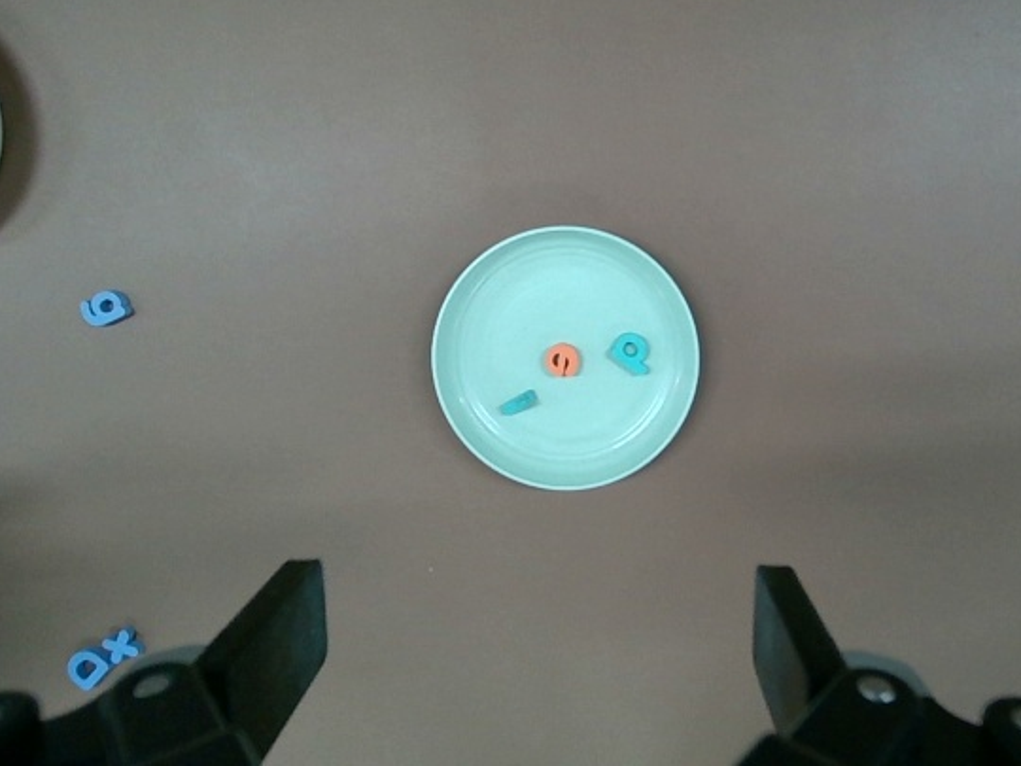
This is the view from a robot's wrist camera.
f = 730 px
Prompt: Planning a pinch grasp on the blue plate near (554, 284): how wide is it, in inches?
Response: 7.8 inches.

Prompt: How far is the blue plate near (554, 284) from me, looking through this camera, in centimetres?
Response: 55.7 centimetres.

